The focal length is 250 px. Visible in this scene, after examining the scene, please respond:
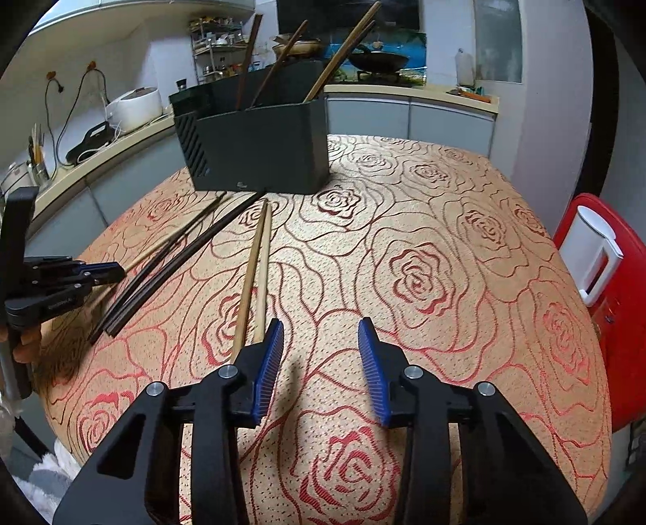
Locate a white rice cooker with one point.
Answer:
[133, 107]

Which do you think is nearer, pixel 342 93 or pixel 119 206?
pixel 119 206

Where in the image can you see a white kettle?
(593, 255)

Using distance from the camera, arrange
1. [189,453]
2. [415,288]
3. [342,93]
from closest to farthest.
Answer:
[189,453] → [415,288] → [342,93]

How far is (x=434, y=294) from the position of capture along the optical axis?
174 millimetres

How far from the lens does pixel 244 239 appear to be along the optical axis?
239mm

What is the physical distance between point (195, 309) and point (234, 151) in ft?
0.687

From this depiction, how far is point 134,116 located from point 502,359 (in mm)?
1367

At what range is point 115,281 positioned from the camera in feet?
0.657

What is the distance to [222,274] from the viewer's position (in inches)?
8.05

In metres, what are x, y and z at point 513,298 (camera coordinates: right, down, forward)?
(0.161, 0.028, 0.161)

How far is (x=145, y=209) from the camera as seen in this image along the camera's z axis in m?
0.330

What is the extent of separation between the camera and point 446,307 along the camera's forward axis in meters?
0.164

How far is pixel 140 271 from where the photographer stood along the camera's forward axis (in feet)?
0.703

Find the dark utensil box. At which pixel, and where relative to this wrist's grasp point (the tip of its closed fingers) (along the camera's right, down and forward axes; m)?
(259, 149), offset (-0.076, -0.176, 0.142)

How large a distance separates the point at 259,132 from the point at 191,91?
0.122m

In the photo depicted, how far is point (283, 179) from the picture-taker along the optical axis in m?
0.294

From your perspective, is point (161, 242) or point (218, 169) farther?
point (218, 169)

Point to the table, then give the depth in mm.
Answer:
(424, 225), 238 mm

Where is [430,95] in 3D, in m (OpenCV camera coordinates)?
(0.452, -0.699, 0.780)

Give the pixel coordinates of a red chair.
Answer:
(618, 291)

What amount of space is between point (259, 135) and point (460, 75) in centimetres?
146.0
